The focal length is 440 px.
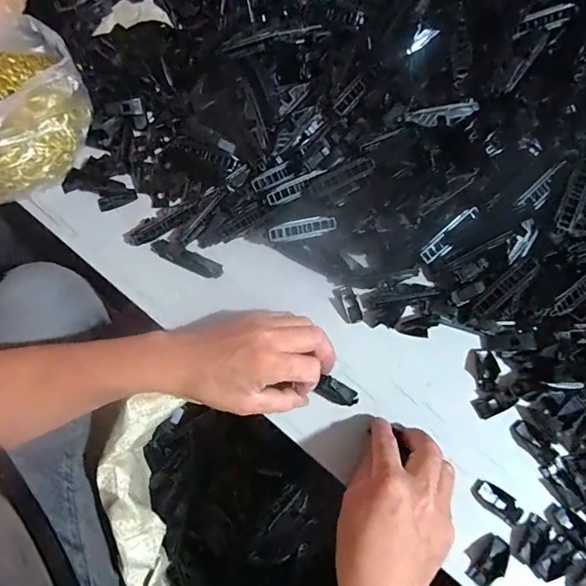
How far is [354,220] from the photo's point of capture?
1.571ft

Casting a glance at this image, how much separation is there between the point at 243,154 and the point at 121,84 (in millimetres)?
191

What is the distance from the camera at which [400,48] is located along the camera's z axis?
481mm

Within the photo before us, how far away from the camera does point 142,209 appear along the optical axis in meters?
0.510

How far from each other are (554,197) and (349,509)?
352 millimetres

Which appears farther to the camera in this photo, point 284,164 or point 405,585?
point 284,164

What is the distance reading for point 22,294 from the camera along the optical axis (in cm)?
47.6

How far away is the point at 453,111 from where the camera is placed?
0.455m

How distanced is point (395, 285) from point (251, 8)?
364 mm

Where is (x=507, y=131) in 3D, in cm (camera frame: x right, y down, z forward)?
(21.3, -16.0, 43.9)

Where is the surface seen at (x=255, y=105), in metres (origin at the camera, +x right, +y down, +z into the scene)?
(-0.043, -0.218, 0.515)

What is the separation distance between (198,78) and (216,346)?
349 mm

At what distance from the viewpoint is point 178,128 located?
0.541m

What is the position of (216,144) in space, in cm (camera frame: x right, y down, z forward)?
(-8.9, -17.4, 51.9)

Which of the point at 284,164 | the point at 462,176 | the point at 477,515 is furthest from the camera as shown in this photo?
the point at 284,164

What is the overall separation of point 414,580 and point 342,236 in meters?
0.315

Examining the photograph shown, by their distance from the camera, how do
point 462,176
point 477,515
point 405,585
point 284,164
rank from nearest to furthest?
point 405,585, point 477,515, point 462,176, point 284,164

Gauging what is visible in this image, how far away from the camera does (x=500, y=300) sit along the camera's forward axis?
0.440m

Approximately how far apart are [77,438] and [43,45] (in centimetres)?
44.0

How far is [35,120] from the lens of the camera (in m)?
0.471

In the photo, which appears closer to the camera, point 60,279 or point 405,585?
point 405,585

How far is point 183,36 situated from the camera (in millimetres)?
559

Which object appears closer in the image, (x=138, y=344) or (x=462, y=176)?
(x=138, y=344)
